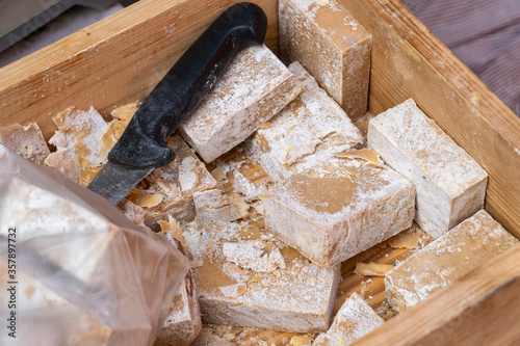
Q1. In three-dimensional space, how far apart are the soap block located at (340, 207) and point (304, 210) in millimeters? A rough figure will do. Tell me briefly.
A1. approx 20 millimetres

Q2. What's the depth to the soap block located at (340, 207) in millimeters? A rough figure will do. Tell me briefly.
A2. The soap block located at (340, 207) sits about 565 millimetres away.

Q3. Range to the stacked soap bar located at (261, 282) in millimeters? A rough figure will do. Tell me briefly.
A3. Somewhere near 575 millimetres.

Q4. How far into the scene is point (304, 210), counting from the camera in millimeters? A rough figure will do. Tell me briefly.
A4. I'd say 563 millimetres.

